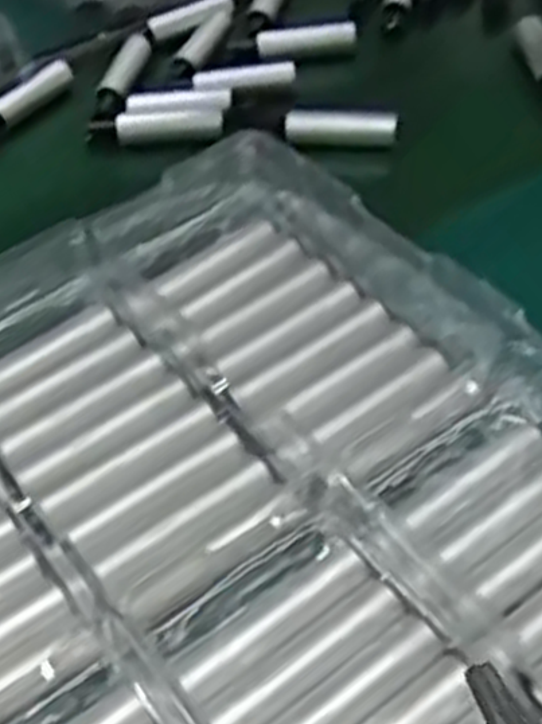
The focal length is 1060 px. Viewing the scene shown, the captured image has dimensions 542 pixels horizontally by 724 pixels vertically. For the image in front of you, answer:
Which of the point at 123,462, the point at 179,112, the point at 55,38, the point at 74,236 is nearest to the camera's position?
the point at 123,462

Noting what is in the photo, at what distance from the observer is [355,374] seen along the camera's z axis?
496mm

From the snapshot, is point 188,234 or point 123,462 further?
point 188,234

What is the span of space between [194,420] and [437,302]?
11.6 centimetres

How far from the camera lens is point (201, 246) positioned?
54.2 centimetres

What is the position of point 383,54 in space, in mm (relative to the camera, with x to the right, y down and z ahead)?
(76, -210, 746)

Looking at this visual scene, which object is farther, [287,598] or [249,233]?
[249,233]

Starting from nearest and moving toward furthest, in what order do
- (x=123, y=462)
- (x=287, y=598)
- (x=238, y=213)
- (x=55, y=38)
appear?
1. (x=287, y=598)
2. (x=123, y=462)
3. (x=238, y=213)
4. (x=55, y=38)

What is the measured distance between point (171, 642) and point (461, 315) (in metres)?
0.183

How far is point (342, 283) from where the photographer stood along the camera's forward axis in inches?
20.61

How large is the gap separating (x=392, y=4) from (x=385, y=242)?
32.6 centimetres

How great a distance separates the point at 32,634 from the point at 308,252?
24.2 cm

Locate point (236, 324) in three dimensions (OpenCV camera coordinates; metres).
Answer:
(-0.018, -0.019, 0.546)

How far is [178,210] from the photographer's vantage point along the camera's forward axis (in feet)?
1.749

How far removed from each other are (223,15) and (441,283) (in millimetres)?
355

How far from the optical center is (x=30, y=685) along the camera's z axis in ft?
1.160

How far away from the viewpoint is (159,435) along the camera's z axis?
0.457m

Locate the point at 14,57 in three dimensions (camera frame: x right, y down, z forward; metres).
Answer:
(-0.165, -0.196, 0.677)

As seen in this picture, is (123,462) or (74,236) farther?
(74,236)

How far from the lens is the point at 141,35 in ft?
2.350

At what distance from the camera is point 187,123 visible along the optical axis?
651 millimetres

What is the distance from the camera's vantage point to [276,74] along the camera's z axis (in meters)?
0.676

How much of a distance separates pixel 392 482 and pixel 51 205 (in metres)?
0.369
